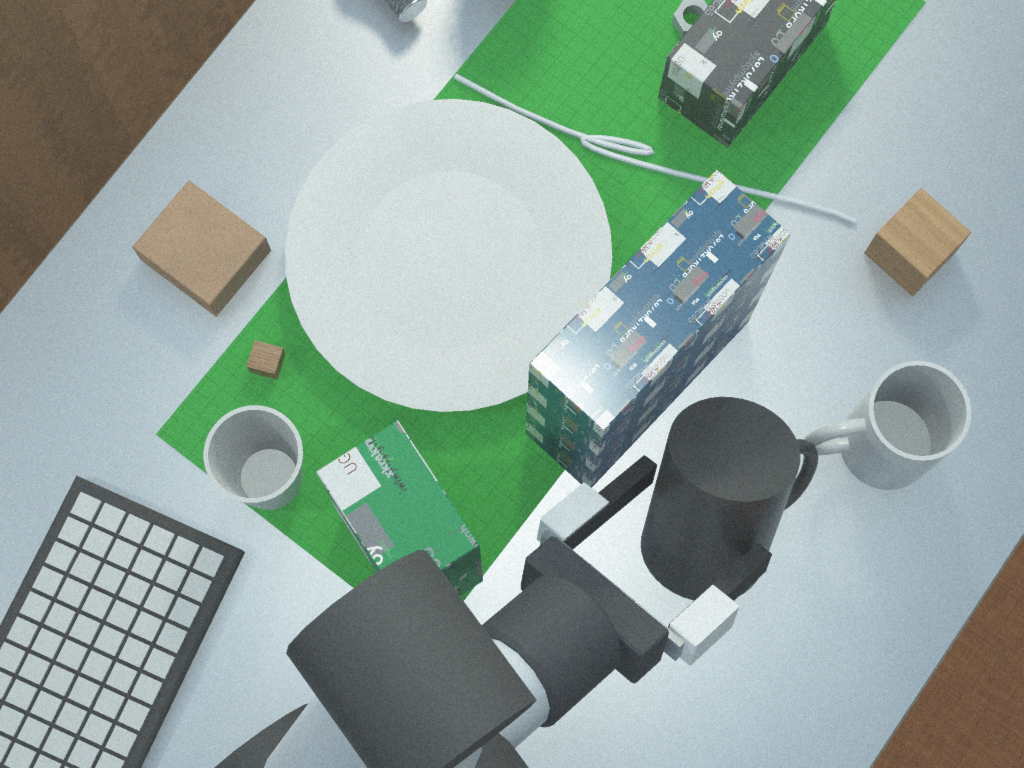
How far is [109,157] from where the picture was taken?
1.881m

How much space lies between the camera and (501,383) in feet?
4.235

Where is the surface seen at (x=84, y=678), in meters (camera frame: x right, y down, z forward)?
(-0.292, 0.201, 1.246)

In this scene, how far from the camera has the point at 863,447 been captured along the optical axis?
1.233m

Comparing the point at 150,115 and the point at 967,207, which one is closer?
the point at 967,207

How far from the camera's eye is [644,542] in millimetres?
1229

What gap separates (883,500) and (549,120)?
0.368m

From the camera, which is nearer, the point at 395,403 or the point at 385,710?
the point at 385,710

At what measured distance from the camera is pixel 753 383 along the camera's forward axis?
1.310 meters

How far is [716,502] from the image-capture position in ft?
3.735

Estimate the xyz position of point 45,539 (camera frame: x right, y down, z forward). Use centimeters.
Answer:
(-32.4, 10.8, 126.8)

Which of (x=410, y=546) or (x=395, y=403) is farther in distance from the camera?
(x=395, y=403)

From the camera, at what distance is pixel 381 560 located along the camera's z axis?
1107 mm

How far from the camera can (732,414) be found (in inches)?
46.45

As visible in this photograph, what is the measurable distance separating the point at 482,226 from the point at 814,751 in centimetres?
43.9

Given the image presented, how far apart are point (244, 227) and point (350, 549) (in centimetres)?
24.1

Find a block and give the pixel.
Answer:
(917,242)

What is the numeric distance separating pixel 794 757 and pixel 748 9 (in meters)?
0.523
